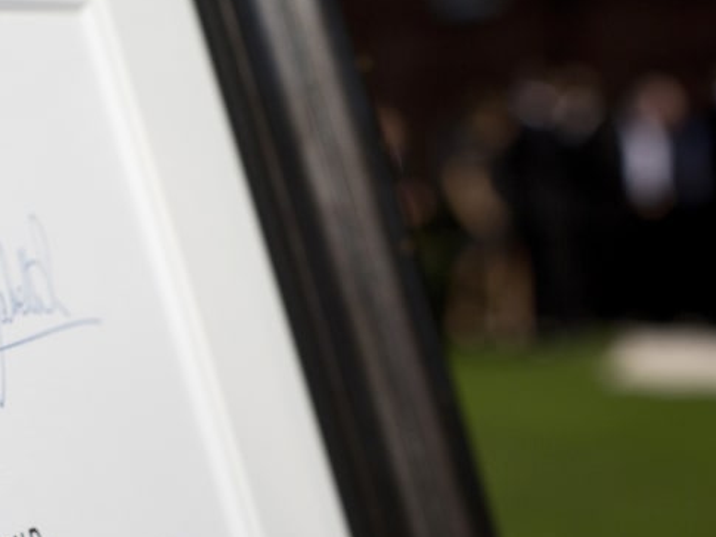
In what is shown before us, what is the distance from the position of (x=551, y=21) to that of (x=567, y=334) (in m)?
4.56

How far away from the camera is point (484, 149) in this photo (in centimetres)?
1113

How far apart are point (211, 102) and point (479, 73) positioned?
14687 millimetres

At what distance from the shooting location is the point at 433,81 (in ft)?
51.2

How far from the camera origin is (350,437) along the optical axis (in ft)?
2.26

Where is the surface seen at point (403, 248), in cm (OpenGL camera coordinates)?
(2, 1, -71)

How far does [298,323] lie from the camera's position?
2.27 ft

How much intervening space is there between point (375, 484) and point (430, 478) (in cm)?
2

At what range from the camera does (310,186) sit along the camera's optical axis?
69 centimetres

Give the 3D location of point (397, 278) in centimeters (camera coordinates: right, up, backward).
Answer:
(2, 0, -70)

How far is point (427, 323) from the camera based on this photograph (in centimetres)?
71

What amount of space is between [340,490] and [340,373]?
0.05m

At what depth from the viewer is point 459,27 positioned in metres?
15.4

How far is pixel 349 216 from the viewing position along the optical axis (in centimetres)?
69

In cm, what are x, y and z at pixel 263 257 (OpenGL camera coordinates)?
(-4, 0, -69)

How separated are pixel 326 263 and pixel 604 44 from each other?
13634 millimetres

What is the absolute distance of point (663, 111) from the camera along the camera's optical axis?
1164cm

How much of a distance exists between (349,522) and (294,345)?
77mm
